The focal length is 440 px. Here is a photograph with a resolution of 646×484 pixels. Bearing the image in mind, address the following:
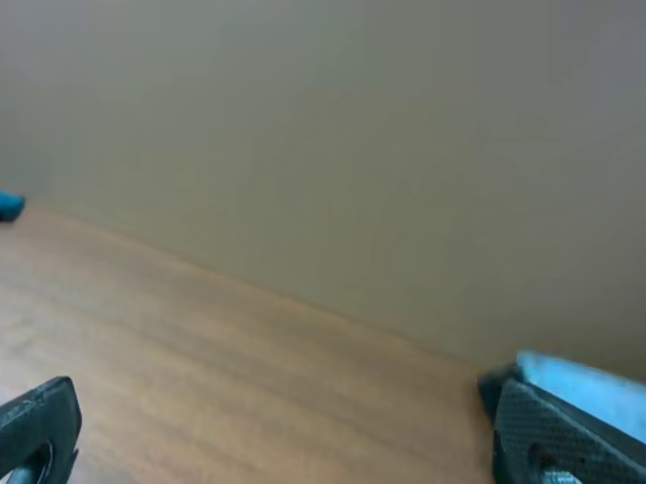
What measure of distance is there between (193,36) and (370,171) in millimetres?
320

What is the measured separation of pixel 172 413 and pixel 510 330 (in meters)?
0.444

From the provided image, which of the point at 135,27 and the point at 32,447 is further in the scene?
the point at 135,27

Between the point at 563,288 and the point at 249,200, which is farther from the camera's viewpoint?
the point at 249,200

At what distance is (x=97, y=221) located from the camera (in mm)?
752

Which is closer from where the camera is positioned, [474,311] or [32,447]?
[32,447]

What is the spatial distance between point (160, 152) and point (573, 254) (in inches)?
23.68

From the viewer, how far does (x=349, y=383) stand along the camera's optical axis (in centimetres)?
50.5

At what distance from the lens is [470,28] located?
0.514 meters

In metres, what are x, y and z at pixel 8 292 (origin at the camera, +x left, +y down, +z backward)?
(0.374, 0.060, -0.495)

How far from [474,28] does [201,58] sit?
367 mm

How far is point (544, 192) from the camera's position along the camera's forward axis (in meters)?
0.544

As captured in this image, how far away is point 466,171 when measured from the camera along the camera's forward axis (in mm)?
562

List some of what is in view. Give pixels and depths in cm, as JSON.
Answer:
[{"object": "jeans", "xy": [626, 387], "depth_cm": 49.5}]

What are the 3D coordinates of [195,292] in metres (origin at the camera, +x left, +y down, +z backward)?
(0.183, 0.072, -0.617)

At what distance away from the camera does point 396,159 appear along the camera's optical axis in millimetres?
581

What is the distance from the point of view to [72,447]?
0.089 metres

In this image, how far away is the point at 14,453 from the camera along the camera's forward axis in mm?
69
